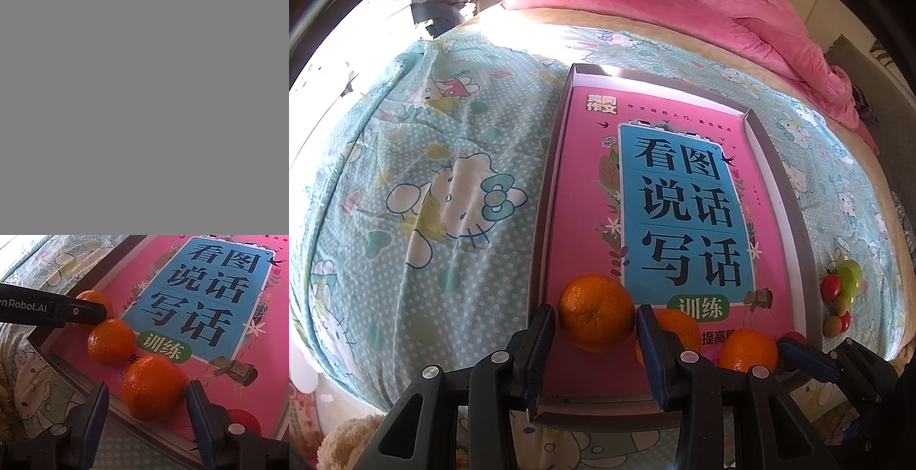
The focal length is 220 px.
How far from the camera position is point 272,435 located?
0.391 ft

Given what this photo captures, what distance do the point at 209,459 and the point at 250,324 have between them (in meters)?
0.131

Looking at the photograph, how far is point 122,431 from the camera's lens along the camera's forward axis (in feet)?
0.527

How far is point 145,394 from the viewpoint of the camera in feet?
0.399

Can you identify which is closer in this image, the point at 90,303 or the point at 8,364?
the point at 90,303

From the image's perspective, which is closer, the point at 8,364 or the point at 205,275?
the point at 205,275

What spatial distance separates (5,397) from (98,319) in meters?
0.144

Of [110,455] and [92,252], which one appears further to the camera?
[92,252]

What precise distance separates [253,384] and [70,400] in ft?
0.496

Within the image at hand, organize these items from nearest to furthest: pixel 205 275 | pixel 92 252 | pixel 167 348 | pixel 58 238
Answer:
1. pixel 167 348
2. pixel 205 275
3. pixel 92 252
4. pixel 58 238

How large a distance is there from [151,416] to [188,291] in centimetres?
13.3

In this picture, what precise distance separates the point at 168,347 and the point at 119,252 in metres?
0.142

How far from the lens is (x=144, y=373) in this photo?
4.94 inches

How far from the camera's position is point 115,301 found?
0.754ft

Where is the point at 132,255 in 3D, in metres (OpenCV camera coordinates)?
(-0.015, -0.122, 0.263)

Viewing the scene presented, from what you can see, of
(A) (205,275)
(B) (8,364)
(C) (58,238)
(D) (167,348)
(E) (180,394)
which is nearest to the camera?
(E) (180,394)

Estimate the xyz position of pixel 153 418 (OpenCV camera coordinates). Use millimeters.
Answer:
(5, 39, 127)

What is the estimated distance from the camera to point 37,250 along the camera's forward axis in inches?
16.22

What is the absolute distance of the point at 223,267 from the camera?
21.5 centimetres

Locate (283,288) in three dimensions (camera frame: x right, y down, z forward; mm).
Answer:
(134, -58, 177)

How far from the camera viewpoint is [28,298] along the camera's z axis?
0.099 metres

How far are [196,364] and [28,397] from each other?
0.171 metres

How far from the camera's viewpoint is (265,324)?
0.165 m
